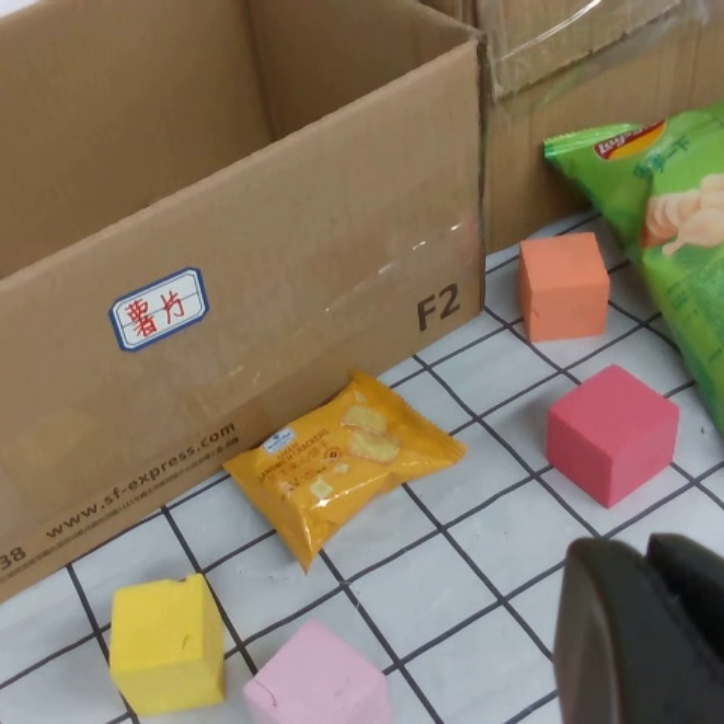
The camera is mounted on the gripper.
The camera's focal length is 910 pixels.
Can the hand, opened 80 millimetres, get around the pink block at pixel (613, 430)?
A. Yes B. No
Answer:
A. Yes
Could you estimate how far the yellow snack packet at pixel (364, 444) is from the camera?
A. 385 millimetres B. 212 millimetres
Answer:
A. 385 millimetres
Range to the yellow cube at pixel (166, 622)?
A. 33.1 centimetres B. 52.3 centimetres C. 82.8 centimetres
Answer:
A. 33.1 centimetres
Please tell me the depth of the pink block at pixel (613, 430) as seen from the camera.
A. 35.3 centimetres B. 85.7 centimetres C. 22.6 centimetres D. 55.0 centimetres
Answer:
A. 35.3 centimetres
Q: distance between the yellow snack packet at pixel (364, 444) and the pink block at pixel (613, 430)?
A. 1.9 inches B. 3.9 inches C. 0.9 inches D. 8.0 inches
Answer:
B. 3.9 inches
